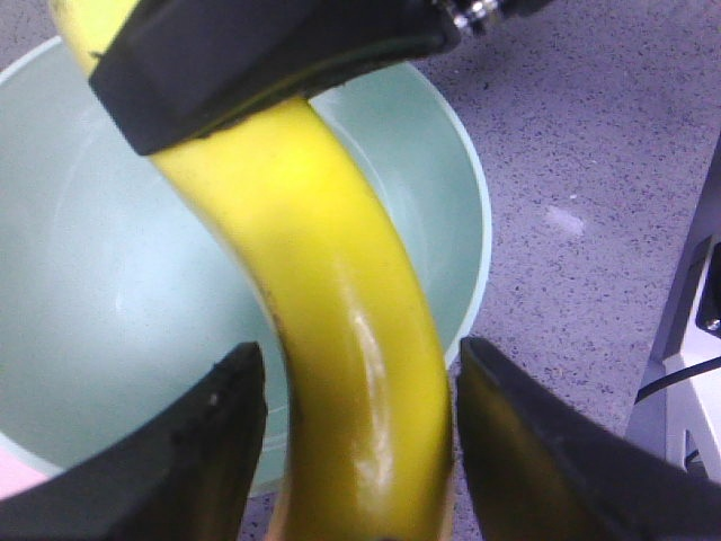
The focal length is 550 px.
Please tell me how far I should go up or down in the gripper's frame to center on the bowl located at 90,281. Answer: 2.6 cm down
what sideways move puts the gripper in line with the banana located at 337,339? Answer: 0.4 cm left
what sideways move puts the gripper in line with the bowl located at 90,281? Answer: 11.4 cm left
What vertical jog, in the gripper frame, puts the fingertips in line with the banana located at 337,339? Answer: 2.2 cm up
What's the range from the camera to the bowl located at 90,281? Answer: ~24.0 cm
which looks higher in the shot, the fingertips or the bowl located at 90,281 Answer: the bowl located at 90,281
